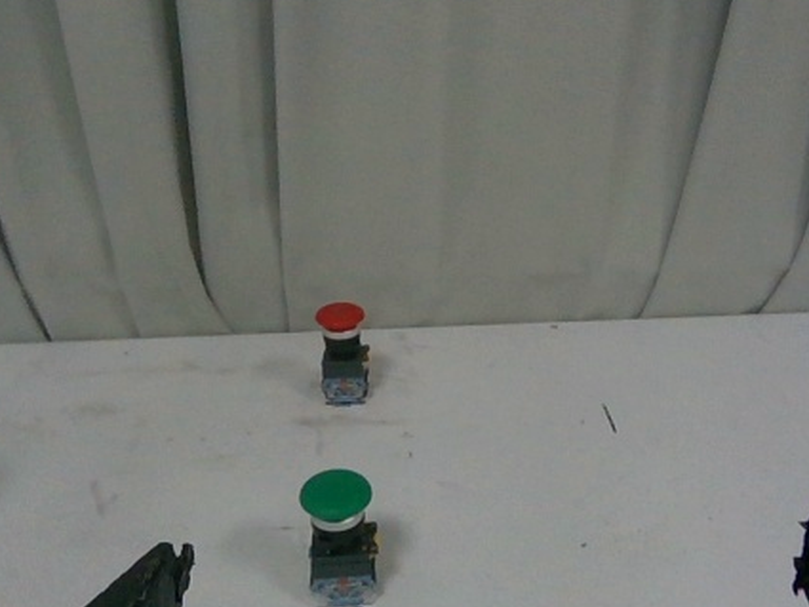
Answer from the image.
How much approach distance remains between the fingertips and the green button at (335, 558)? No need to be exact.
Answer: Approximately 9 in.
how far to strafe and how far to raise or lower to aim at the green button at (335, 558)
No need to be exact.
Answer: Left 2 in, down 9 in.
